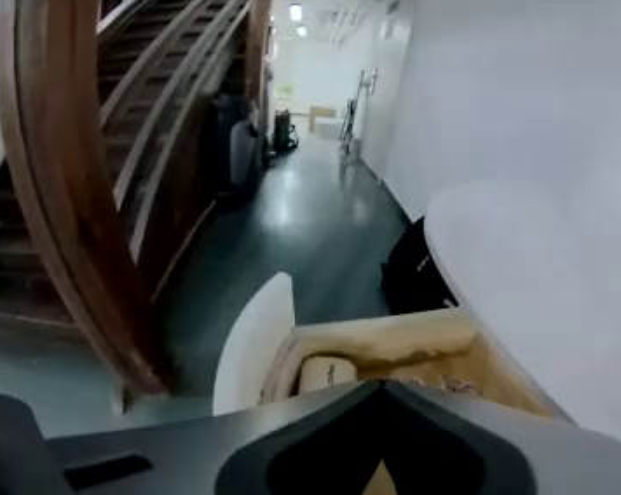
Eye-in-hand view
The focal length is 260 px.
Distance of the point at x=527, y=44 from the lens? About 1.9 feet.
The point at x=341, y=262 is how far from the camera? Its depth is about 4.9 feet.
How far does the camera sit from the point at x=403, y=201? Maybe 6.2 feet.
